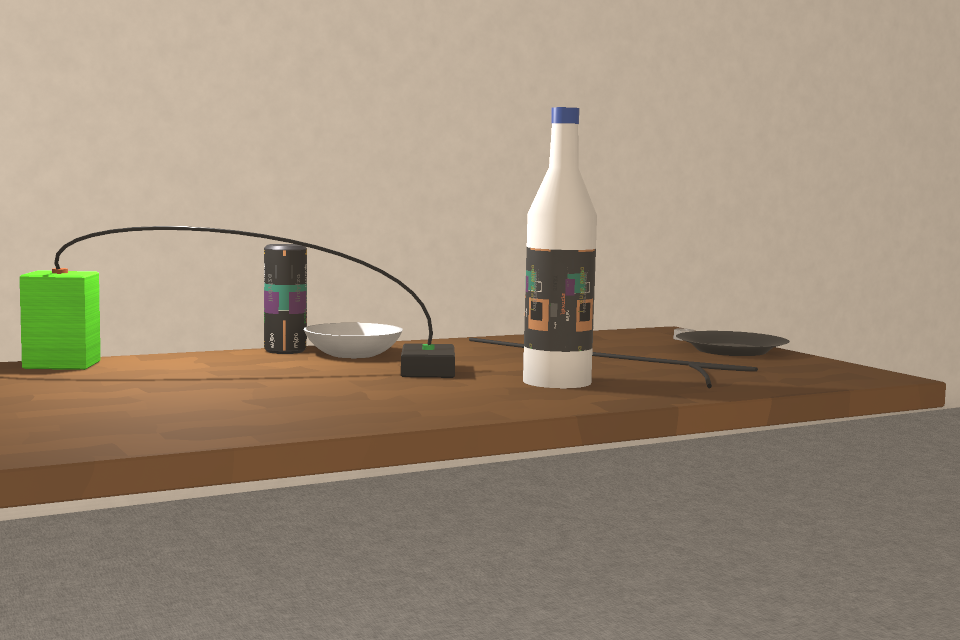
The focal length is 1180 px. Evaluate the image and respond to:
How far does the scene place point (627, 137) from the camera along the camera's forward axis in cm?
435.0

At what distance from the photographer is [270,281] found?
1.460 metres

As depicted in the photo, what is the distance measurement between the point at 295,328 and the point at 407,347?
17.2cm

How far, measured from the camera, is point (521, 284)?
4201 mm

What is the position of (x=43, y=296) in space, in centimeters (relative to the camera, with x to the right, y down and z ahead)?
(-48.5, -2.6, 131.6)

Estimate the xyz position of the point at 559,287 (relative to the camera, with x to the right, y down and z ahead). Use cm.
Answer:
(8.5, -3.5, 126.9)

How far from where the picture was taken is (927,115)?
5.115m

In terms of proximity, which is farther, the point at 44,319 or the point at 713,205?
the point at 713,205

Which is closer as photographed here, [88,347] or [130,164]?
[88,347]

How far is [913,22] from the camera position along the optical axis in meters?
5.005

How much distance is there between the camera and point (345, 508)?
3.625 m

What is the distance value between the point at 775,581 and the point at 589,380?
196.7 cm

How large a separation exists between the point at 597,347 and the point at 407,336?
245.0 cm

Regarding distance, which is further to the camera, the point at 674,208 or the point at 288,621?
the point at 674,208

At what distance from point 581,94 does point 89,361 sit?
311.6 cm

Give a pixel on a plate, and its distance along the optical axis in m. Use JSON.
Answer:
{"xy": [732, 340], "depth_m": 1.627}

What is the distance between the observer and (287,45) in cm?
367.3

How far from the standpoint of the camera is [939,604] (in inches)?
115.05
